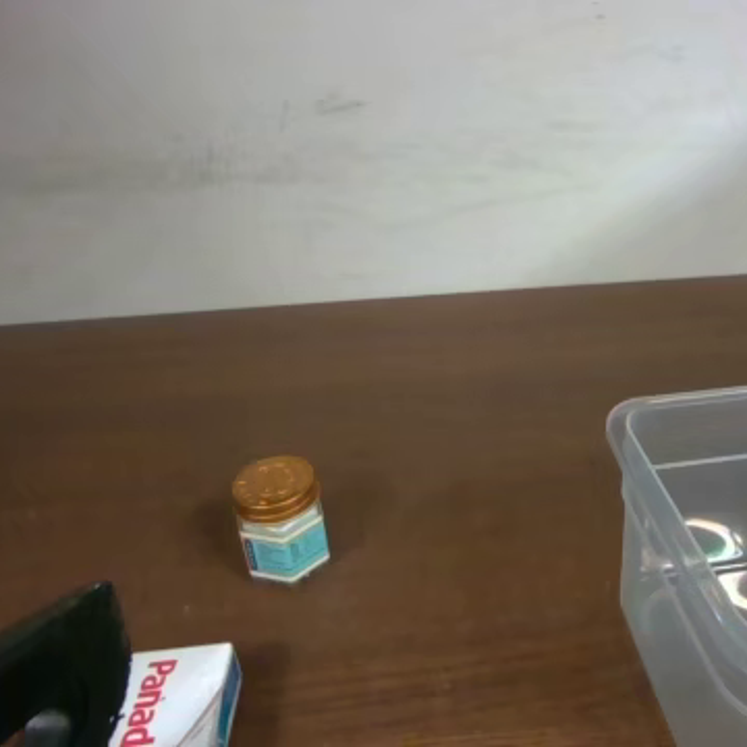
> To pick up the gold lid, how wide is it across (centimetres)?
3.6
